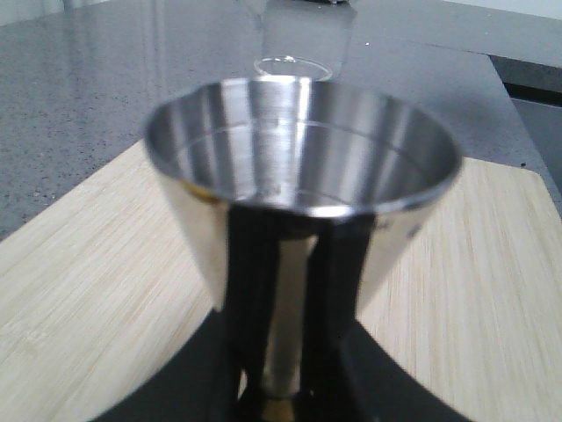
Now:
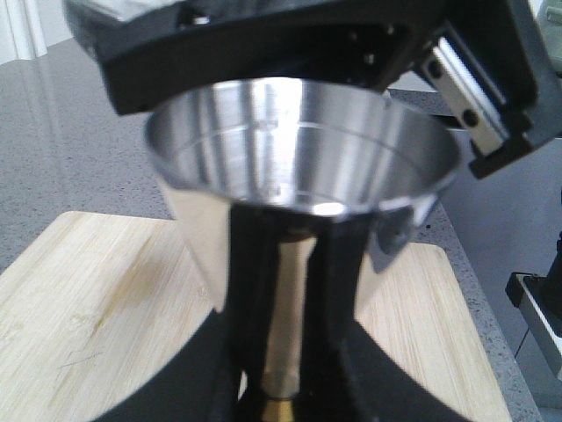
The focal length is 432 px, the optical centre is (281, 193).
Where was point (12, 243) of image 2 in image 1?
hidden
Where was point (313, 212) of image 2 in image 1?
moved
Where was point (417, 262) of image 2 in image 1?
[513, 180]
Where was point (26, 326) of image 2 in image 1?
hidden
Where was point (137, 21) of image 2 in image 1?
out of view
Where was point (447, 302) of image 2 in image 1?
[540, 212]
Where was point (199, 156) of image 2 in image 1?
moved
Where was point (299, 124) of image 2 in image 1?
moved
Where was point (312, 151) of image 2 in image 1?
moved
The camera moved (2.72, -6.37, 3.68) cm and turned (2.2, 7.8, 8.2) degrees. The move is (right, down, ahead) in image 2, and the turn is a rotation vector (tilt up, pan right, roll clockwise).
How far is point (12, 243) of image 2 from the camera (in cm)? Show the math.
In image 1: hidden, so can't triangulate
Depth ≈ 31.4 cm
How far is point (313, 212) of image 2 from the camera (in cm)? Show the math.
In image 1: it moved, so can't triangulate
Depth ≈ 4.9 cm
